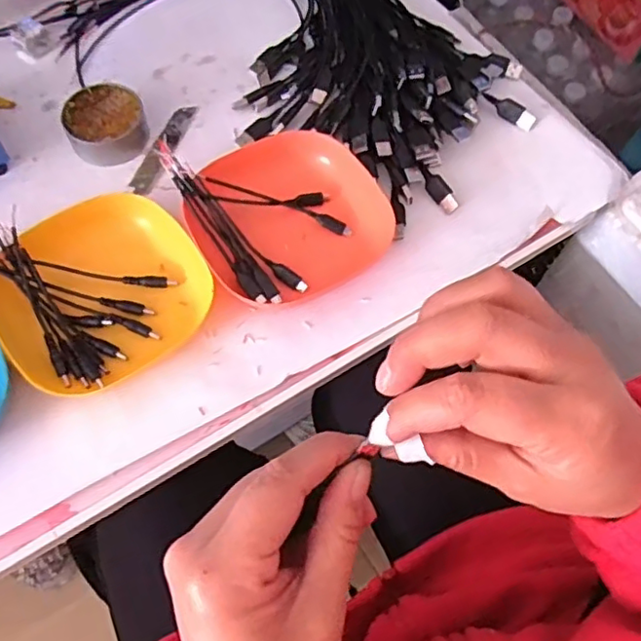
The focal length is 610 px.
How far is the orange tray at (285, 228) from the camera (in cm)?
46.3
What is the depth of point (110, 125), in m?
0.492
